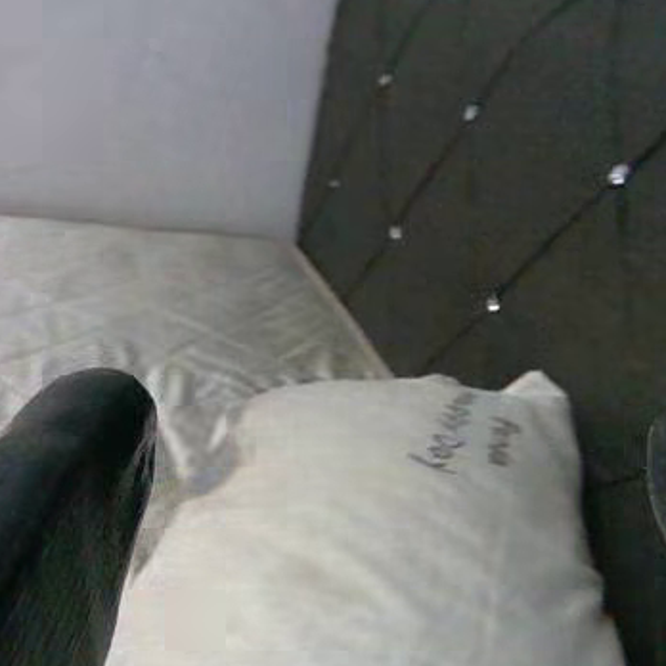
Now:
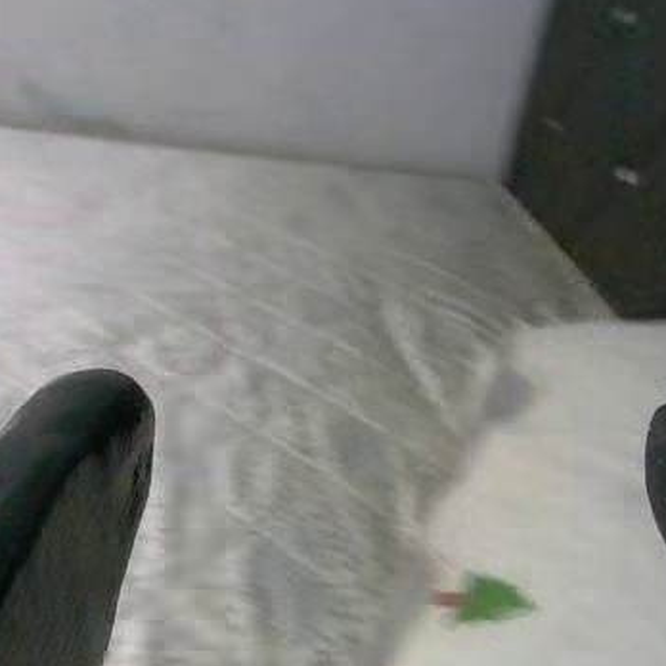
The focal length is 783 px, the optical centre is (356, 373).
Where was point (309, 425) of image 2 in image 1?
hidden
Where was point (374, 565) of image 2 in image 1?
out of view
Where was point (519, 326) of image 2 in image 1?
[286, 384]
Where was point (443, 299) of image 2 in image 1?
[209, 362]
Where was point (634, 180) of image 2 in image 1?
[398, 237]
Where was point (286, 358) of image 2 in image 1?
hidden
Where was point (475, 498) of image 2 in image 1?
[144, 588]
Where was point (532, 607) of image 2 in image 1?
out of view
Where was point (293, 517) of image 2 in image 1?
out of view
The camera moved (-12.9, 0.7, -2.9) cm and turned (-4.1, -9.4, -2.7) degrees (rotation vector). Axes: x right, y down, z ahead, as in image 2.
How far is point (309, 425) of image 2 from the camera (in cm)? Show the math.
Same point in image 1: hidden, so can't triangulate
Estimated depth ~ 72.8 cm
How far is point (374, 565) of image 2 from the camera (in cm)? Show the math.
Same point in image 1: out of view, so can't triangulate
Estimated depth ~ 59.6 cm
